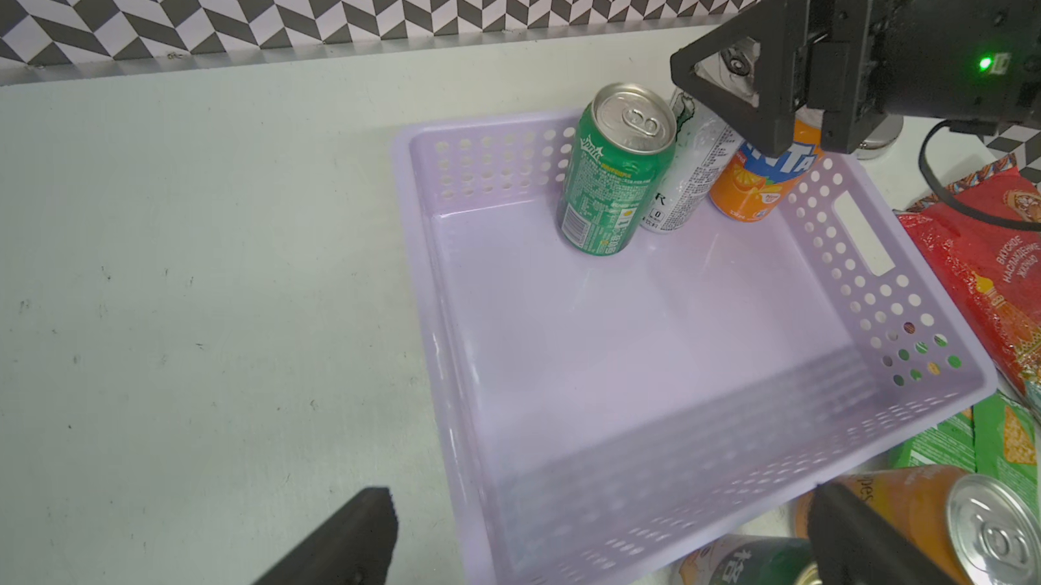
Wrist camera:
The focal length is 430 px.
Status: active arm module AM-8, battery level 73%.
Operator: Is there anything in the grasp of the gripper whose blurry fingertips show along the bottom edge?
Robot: No, it doesn't appear to be holding anything.
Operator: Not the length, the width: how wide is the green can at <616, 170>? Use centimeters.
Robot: 6.2 cm
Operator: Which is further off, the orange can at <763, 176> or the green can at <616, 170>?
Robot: the orange can
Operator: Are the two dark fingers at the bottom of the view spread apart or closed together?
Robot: They are spread wide apart, so that gripper is open.
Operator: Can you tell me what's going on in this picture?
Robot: A pale purple plastic basket with a few drink cans in it sits on a light tabletop, with a black robot gripper reaching in from the top right and more cans and colourful packets lying around the basket.
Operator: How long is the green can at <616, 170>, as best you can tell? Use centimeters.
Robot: 12.1 cm
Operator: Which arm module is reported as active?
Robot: AM-8
